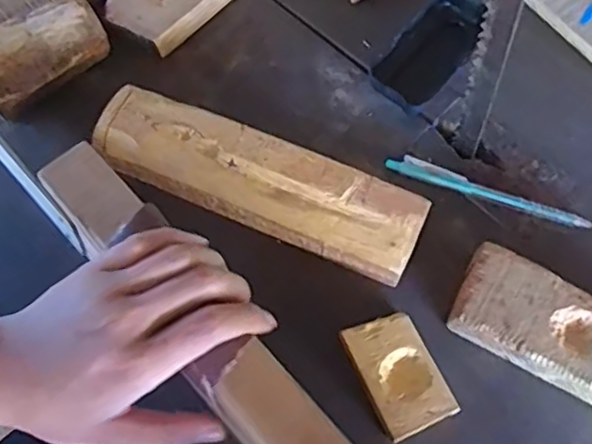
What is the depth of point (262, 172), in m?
0.412
